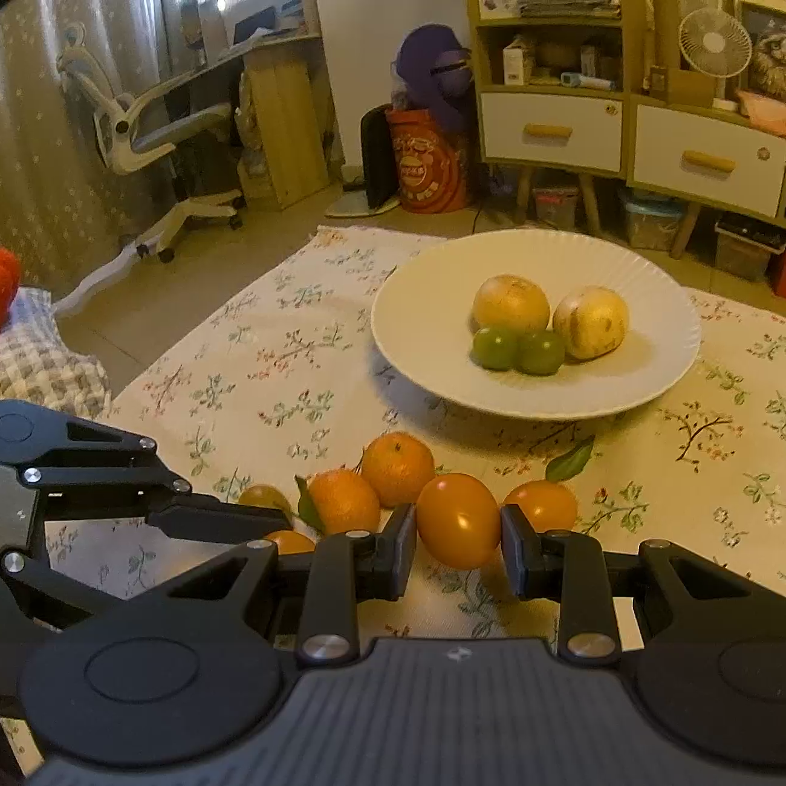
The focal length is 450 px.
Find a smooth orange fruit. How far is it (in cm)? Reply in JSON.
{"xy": [459, 522], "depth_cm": 14.6}
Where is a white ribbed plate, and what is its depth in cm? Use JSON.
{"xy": [422, 306], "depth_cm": 30.5}
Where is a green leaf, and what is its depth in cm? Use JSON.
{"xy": [308, 514], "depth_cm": 19.3}
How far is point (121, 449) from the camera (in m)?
0.140
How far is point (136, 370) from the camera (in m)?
0.936
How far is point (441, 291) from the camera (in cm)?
32.0
